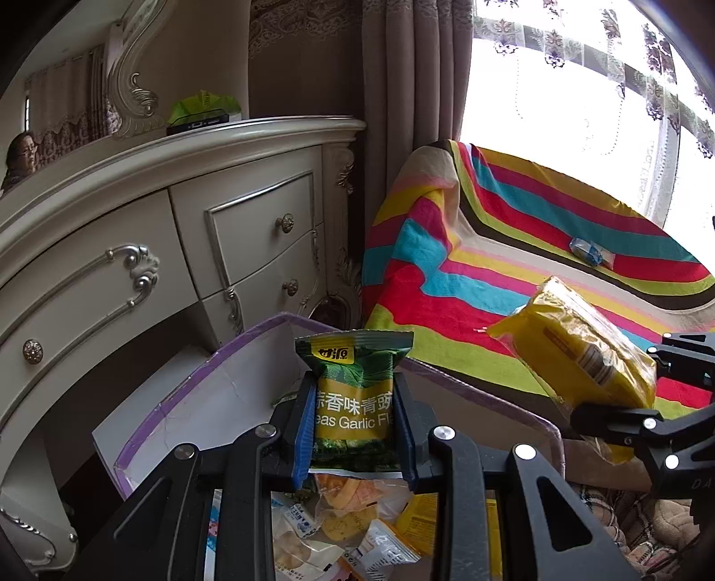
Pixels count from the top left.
Q1. Pick the nearer of the spot at x=451, y=81 and the spot at x=556, y=250. Return JSON.
A1. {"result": "spot at x=451, y=81"}

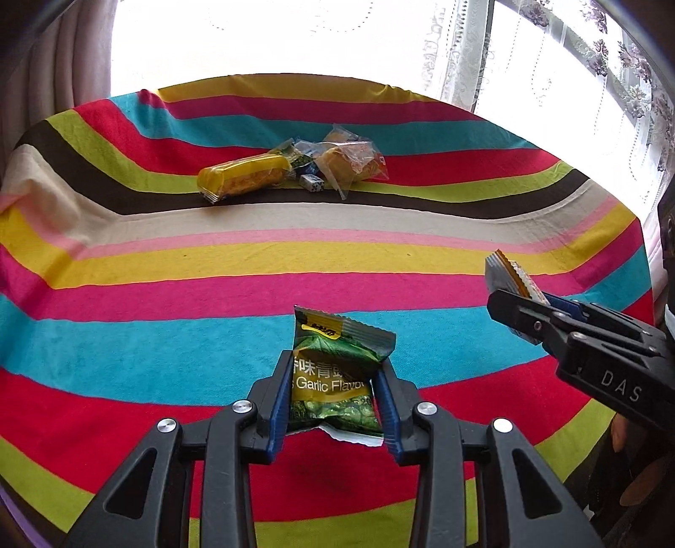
Q2. Pick the nearer of the spot at x=422, y=181 and the spot at x=371, y=228. Return JSON.
A2. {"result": "spot at x=371, y=228"}

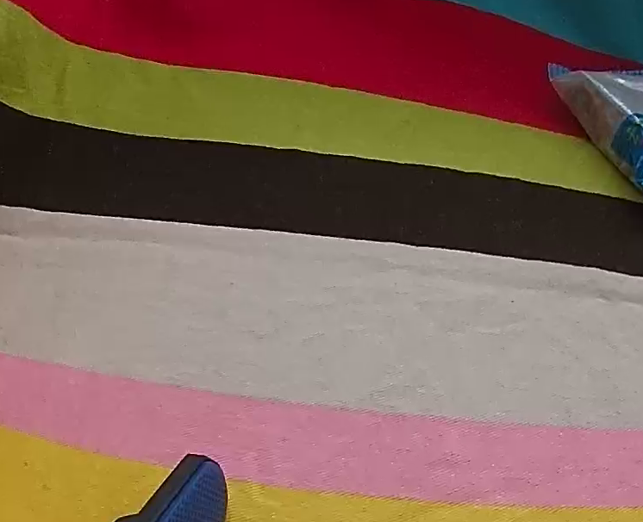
Q3. Pick the nearer of the spot at x=397, y=407 and the spot at x=68, y=159. Return JSON.
A3. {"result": "spot at x=397, y=407"}

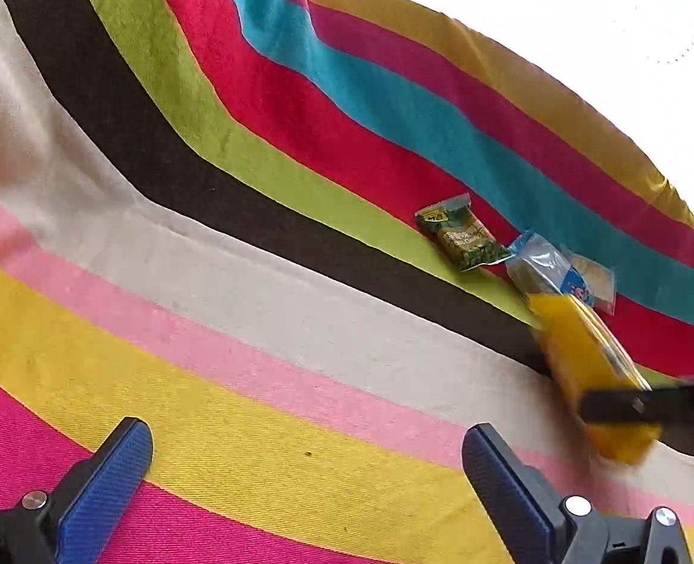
Q4. Pick the nearer of the spot at x=74, y=332 and the spot at x=547, y=60. Return JSON.
A4. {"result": "spot at x=74, y=332"}

